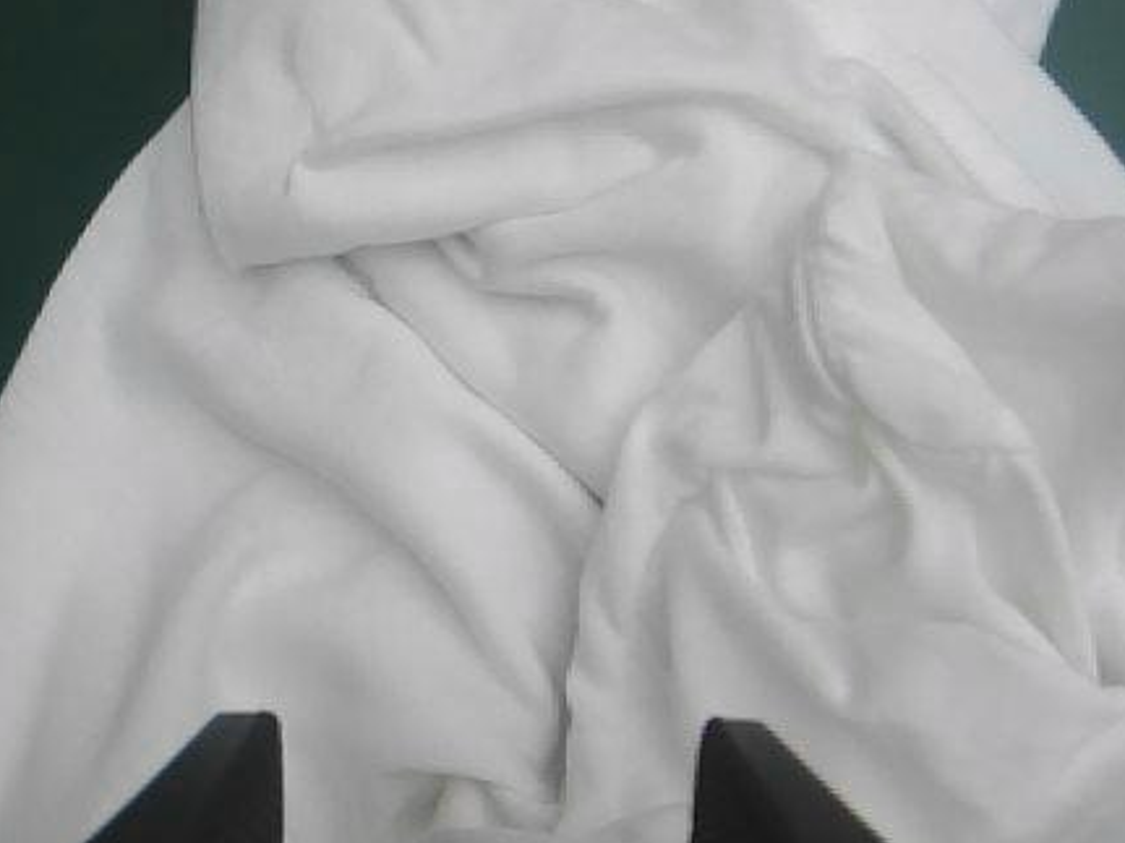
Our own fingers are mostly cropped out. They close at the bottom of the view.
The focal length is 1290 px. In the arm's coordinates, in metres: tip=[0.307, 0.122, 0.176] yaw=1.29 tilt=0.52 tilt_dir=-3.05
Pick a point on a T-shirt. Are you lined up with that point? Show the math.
T-shirt: at (528, 424)
Going straight down, the gripper lands at: (582, 739)
Offset right in the image ~ -0.010 m
Offset up in the image ~ 0.051 m
Image right, in the arm's axes = (cos(yaw), sin(yaw)) = (cos(1.29), sin(1.29)) = (0.277, 0.961)
Image up, in the arm's axes = (-sin(yaw), cos(yaw)) = (-0.961, 0.277)
Move = offset right * image right + offset up * image up = -0.010 * (0.277, 0.961) + 0.051 * (-0.961, 0.277) = (-0.052, 0.005) m
Target = tip + move = (0.307, 0.122) + (-0.052, 0.005) = (0.255, 0.127) m
Distance to move = sqrt((-0.052)**2 + 0.005**2) = 0.052 m
Lined up (within 0.02 m)? 0.052 >= 0.02, so no
